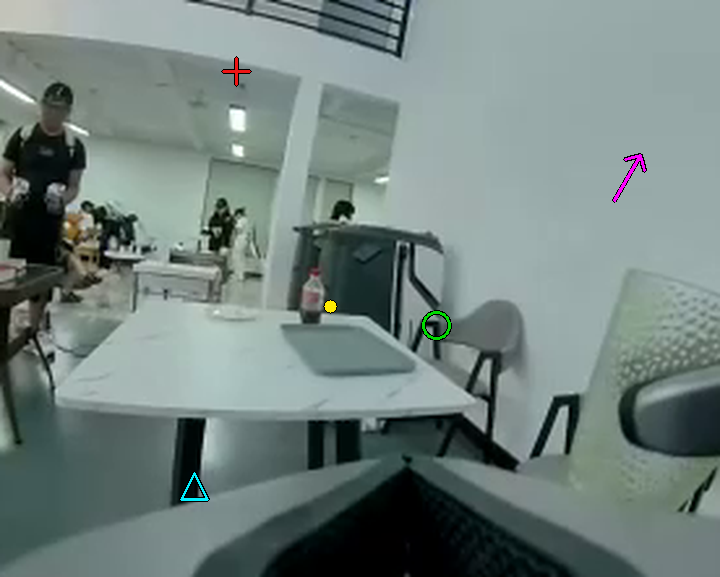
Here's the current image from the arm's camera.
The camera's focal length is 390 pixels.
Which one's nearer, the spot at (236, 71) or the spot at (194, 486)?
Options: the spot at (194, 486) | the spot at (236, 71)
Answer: the spot at (194, 486)
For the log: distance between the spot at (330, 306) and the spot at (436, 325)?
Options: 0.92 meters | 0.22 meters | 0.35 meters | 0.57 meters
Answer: 0.57 meters
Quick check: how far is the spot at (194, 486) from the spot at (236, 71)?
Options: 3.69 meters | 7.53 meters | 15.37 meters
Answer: 3.69 meters
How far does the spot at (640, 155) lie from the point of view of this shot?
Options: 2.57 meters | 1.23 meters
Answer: 1.23 meters
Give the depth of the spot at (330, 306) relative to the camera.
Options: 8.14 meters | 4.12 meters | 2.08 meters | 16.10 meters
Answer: 2.08 meters
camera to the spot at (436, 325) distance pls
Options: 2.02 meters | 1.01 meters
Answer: 2.02 meters
